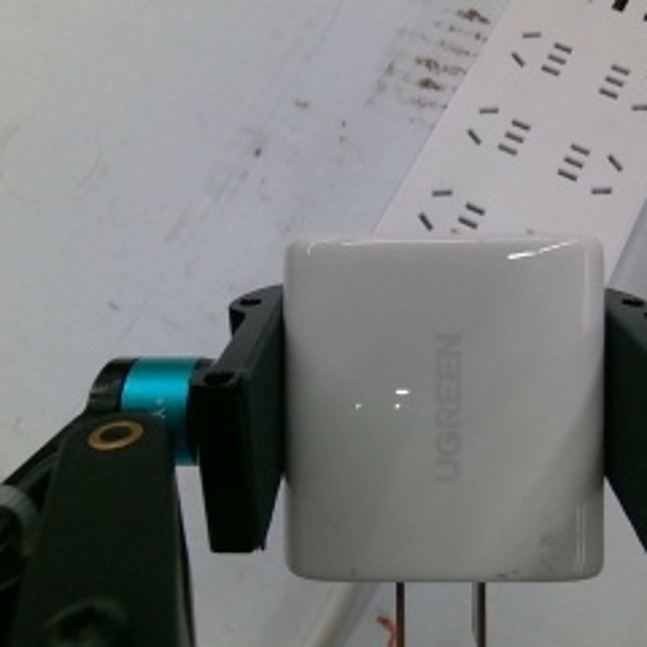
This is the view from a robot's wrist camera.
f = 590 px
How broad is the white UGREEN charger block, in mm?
roughly 50 millimetres
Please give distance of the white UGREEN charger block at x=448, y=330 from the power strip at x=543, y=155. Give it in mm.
About 161 millimetres.
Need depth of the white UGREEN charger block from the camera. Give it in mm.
It's roughly 93 millimetres from the lens.
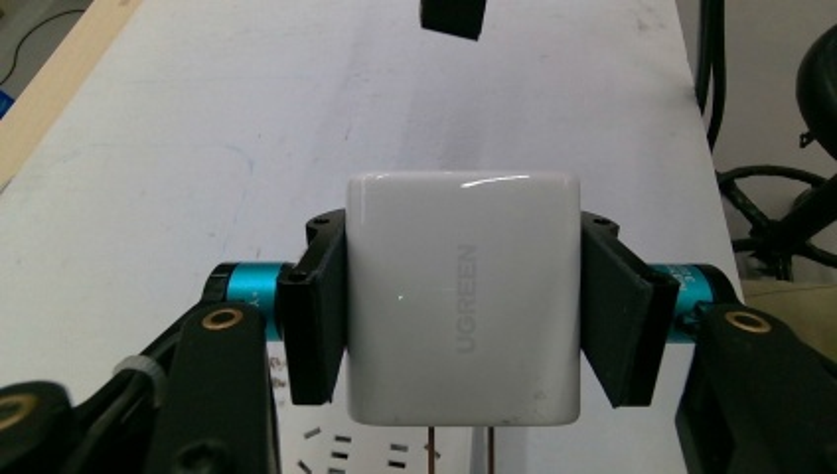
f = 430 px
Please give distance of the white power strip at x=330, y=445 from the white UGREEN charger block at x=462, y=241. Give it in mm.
About 139 millimetres.
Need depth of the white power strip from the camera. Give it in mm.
It's roughly 185 millimetres from the lens.
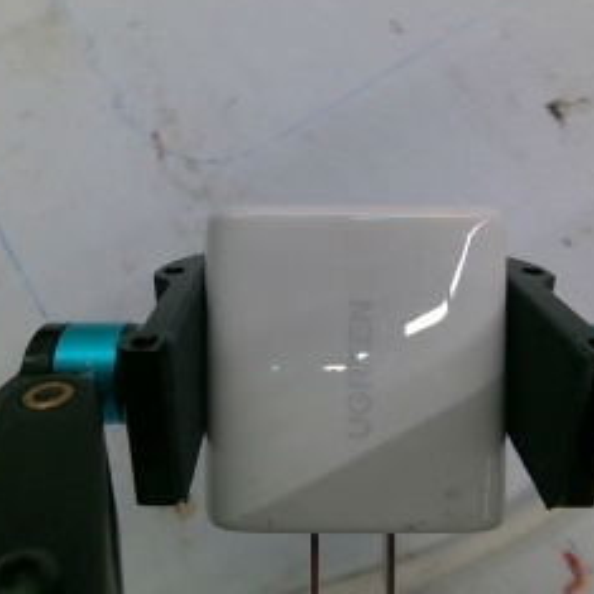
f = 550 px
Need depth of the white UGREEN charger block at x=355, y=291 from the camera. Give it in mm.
It's roughly 92 millimetres from the lens.
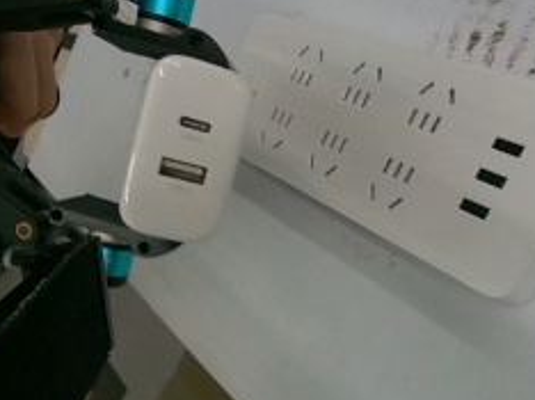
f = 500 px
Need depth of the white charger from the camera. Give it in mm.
It's roughly 128 millimetres from the lens.
